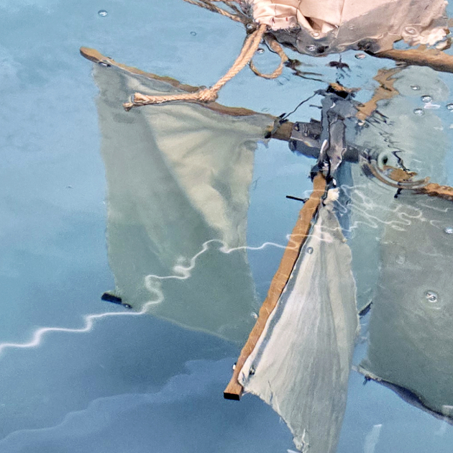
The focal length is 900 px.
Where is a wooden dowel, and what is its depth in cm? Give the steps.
Location: (277, 282)
Endpoints: (228, 398), (323, 176)
Apparent size = √((323 − 228)² + (398 − 176)²) = 241 px
Physical size ≈ 25.0 cm
Depth = focal length × physical size ÷ apparent size = 900 × 25.0 ÷ 241 = 93.4 cm
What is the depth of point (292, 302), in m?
0.93
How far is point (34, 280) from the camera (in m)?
1.22
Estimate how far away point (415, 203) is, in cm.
102.6
